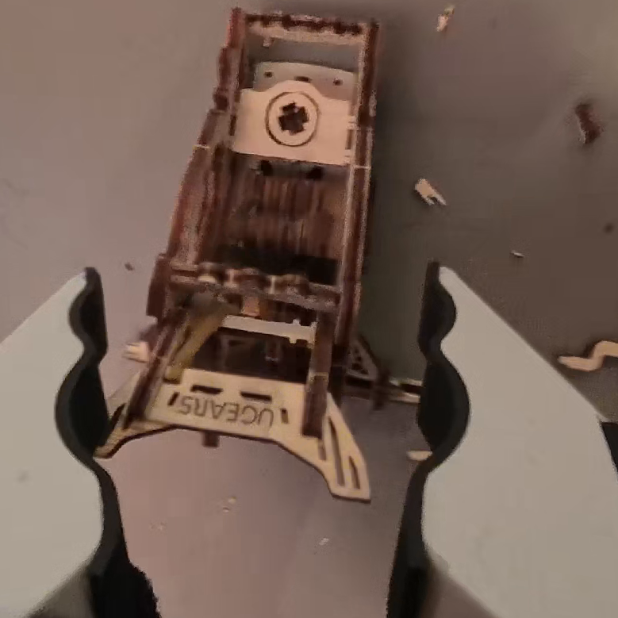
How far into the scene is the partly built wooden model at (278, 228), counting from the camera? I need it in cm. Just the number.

15.3

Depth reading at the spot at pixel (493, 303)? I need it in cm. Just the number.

18.7

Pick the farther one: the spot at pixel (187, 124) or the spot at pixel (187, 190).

spot at pixel (187, 124)

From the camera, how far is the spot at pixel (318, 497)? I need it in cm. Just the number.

20.0

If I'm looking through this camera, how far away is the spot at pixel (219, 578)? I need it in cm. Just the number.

20.6

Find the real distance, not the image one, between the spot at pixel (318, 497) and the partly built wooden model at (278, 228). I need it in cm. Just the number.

9.2

